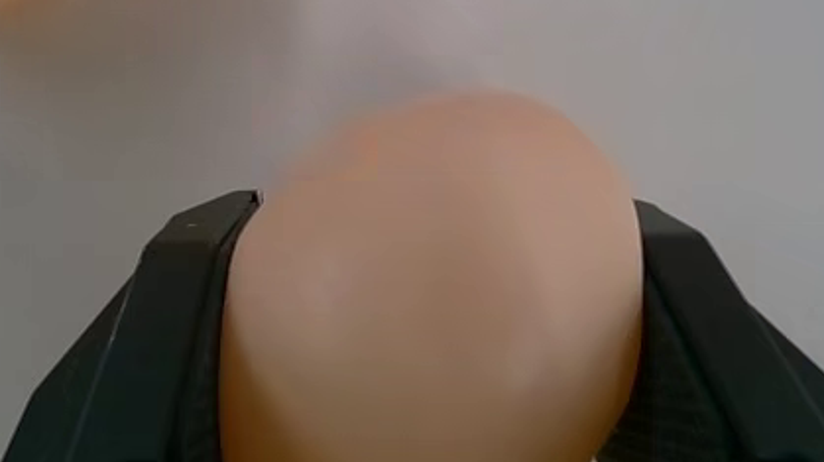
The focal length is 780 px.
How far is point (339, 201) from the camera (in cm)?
7.2
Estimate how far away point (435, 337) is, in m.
0.066
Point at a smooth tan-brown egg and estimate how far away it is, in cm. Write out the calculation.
Location: (431, 341)
Edges: (223, 339), (638, 339)
Size in pixels = 638 − 223 = 415 px
True size ≈ 3.8 cm
Distance from the camera = focal length × true size ÷ size in pixels = 780 × 3.8 ÷ 415 = 7.1 cm
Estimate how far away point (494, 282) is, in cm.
6.7
